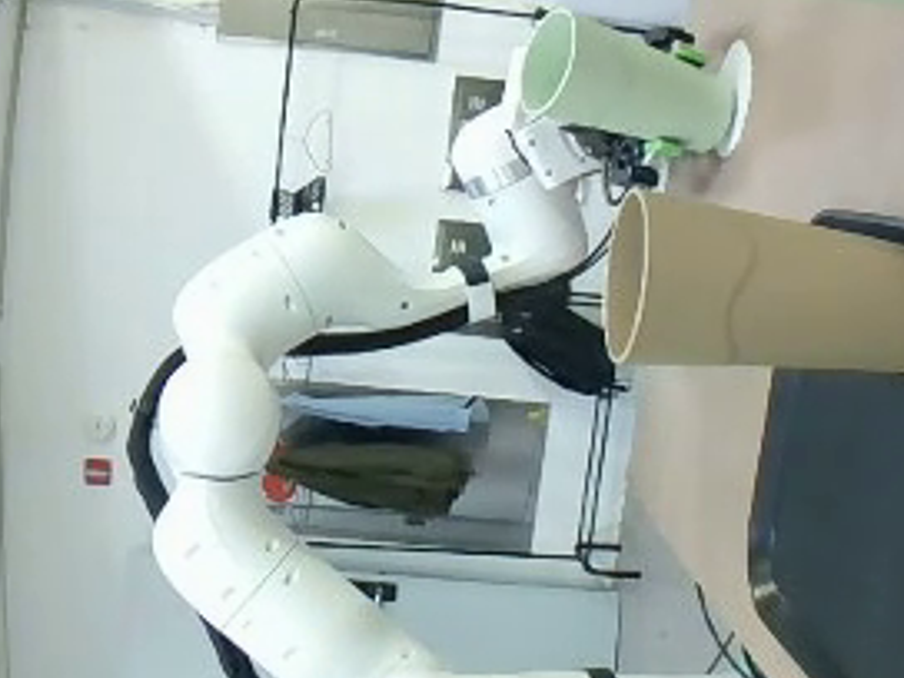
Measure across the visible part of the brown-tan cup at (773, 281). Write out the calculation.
Real size ≈ 6.9 cm
Edge pixels: (771, 364), (775, 221)
Apparent size = √((775 - 771)² + (364 - 221)²) = 143 px
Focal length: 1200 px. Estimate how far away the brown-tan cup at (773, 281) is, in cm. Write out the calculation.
Distance = focal length · real size / apparent size = 1200 · 6.9 / 143 = 57.9 cm
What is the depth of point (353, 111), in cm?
411.5
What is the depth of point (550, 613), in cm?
455.4
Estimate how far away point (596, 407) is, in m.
4.507
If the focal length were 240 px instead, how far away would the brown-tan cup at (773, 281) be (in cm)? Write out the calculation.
Distance = focal length · real size / apparent size = 240 · 6.9 / 143 = 11.6 cm
